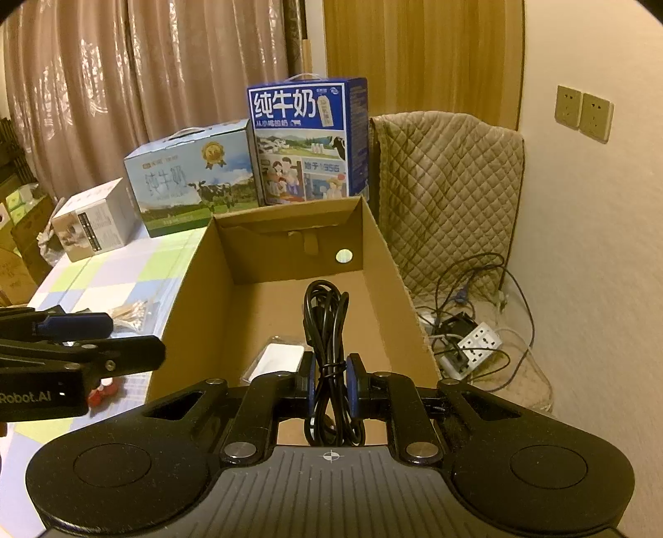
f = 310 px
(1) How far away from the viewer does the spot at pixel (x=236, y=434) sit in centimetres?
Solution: approximately 6.2 centimeters
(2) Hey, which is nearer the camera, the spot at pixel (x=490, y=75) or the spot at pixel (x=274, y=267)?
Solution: the spot at pixel (x=274, y=267)
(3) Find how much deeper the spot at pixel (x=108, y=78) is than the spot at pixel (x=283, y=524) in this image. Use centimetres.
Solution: approximately 93.0 centimeters
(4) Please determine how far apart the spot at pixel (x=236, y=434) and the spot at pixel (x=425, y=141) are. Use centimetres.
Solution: approximately 68.8 centimeters
